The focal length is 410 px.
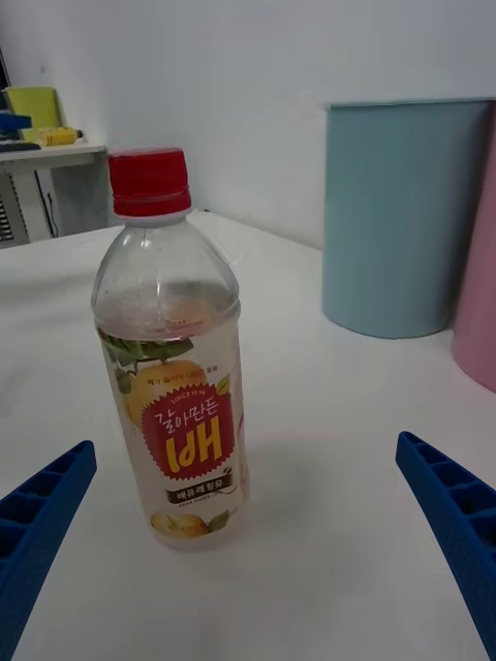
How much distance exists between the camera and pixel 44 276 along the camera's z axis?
25.28 inches

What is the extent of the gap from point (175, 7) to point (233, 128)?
0.997ft

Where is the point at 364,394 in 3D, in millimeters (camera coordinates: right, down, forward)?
(104, 52, 350)

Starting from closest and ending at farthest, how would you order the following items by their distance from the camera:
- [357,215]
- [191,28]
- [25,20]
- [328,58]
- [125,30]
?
[357,215], [328,58], [191,28], [125,30], [25,20]

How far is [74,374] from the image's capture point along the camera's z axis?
398 millimetres

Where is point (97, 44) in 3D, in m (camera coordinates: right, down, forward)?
(-0.451, -0.893, 1.239)

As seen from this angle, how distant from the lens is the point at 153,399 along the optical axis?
0.597ft

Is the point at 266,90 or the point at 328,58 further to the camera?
the point at 266,90

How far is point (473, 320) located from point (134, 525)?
316 millimetres

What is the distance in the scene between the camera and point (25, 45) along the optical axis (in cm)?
200.4

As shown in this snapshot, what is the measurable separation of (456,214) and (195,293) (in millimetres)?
300

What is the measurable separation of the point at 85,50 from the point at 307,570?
64.91 inches

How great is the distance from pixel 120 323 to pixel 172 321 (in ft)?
0.07

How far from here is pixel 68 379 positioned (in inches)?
15.33

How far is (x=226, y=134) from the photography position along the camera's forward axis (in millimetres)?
819

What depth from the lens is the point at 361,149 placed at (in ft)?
1.18

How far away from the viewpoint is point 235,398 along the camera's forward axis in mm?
200

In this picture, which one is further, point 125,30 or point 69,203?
point 69,203

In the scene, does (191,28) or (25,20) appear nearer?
(191,28)

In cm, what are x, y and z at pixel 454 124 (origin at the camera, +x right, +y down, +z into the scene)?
(16.8, -16.7, 32.0)

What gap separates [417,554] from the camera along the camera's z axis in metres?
0.23

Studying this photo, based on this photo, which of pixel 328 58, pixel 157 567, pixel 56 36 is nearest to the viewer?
pixel 157 567

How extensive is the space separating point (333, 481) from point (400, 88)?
472mm
